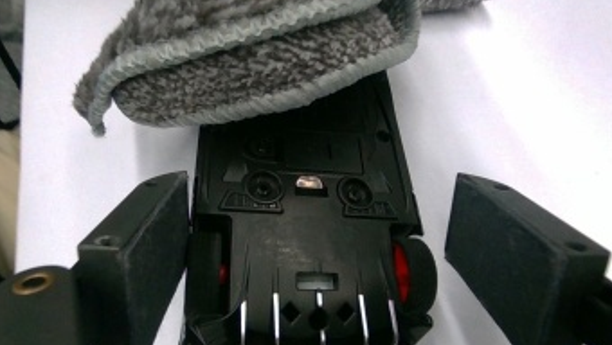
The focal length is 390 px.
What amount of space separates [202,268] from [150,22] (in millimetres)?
59

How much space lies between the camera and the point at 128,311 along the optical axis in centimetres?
6.3

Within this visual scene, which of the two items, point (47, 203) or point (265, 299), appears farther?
point (47, 203)

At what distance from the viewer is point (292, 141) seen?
104 millimetres

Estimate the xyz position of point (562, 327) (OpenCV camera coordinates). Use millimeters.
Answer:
(42, 26, 67)

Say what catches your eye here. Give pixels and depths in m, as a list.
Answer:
- car (308, 248): 0.090 m

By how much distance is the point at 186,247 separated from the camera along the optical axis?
89 millimetres

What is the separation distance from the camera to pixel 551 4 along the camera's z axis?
7.80 inches

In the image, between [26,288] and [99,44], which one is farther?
[99,44]

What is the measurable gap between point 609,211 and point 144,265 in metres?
0.162

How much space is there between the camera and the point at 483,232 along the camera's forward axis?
0.083 meters

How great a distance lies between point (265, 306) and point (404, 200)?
0.043 meters

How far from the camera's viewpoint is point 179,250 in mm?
84

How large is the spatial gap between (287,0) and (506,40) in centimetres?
14.0

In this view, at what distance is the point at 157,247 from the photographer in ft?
0.240

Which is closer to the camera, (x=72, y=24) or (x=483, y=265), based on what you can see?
(x=483, y=265)

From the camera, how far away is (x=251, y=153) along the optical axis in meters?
0.101

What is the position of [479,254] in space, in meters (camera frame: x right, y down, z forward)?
(0.036, 0.017, 0.084)
